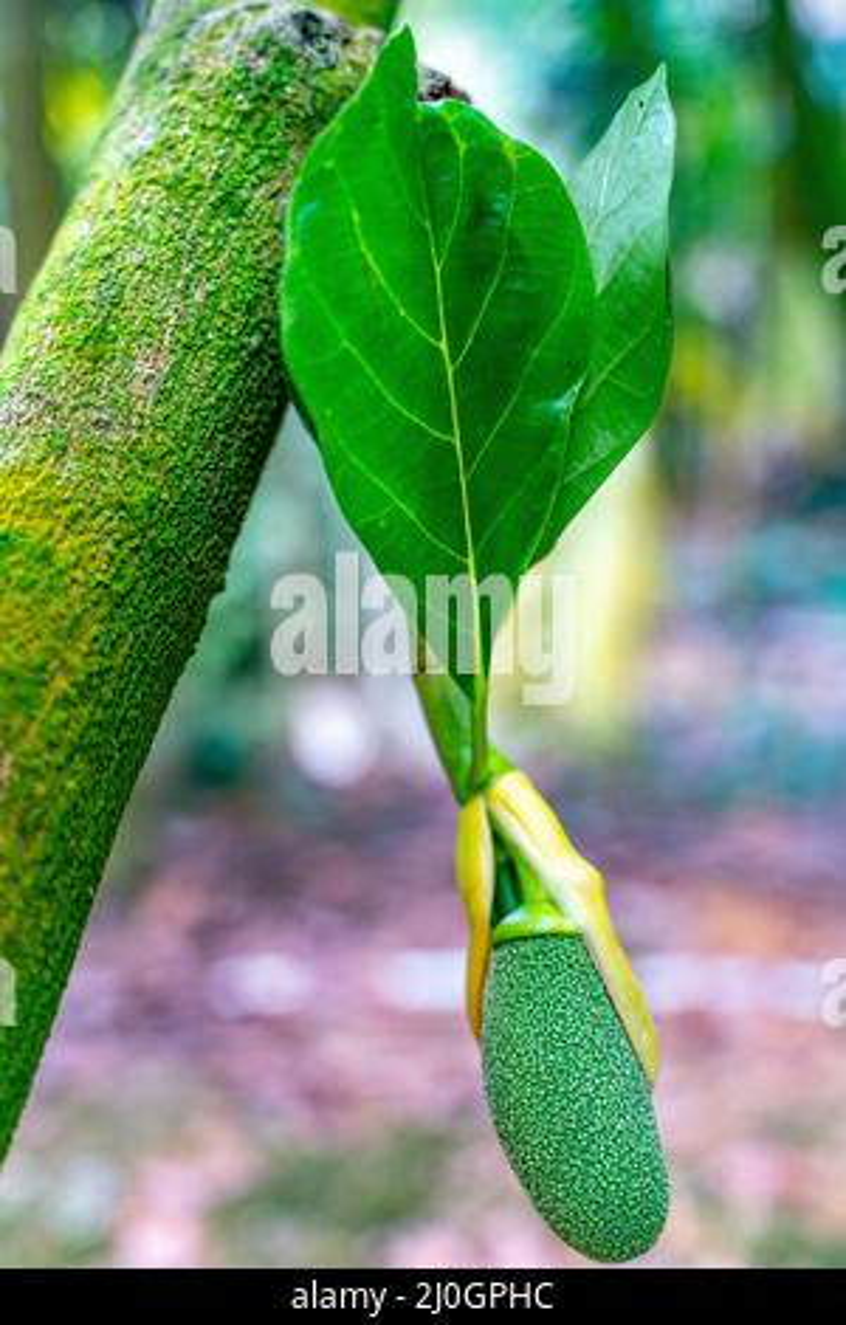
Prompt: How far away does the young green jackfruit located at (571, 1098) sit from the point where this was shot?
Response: 35.8 cm

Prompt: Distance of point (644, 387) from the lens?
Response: 36.5 cm

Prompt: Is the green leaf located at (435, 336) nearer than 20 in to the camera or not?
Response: yep

